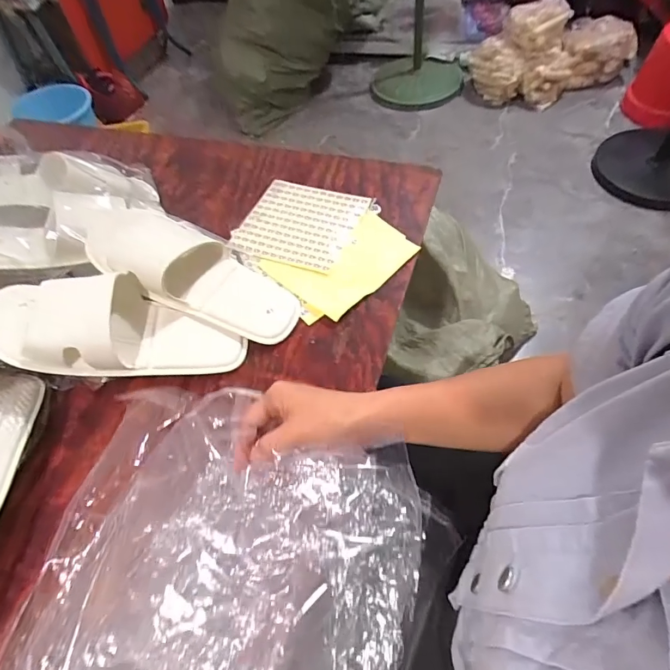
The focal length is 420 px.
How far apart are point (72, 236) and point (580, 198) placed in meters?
1.676

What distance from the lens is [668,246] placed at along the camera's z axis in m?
1.427

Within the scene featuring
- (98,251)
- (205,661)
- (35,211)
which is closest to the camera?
(205,661)

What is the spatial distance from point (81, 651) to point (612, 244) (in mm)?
1738

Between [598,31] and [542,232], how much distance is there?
102.5 centimetres

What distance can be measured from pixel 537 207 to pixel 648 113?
0.722m

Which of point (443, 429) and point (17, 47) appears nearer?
point (443, 429)

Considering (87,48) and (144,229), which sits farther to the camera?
(87,48)

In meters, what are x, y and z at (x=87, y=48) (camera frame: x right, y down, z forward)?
(-1.223, -1.419, 2.082)

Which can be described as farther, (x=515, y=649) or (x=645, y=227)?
(x=645, y=227)

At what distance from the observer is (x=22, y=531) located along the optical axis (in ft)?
1.430

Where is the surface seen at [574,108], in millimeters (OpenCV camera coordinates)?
(1074, -1015, 1887)

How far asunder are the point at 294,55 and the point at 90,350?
1.830m

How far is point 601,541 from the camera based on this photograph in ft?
0.683

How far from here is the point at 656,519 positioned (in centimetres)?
15.2

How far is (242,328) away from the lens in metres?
0.521

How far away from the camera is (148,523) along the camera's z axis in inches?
14.91

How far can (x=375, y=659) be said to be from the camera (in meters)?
0.353

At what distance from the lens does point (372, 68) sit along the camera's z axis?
2.160m

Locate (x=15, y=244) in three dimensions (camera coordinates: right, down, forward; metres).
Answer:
(-0.393, -0.111, 0.518)

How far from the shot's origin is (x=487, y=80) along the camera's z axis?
1.909 meters

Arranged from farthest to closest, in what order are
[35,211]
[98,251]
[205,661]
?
[35,211] → [98,251] → [205,661]

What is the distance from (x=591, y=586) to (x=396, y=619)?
21.7 centimetres
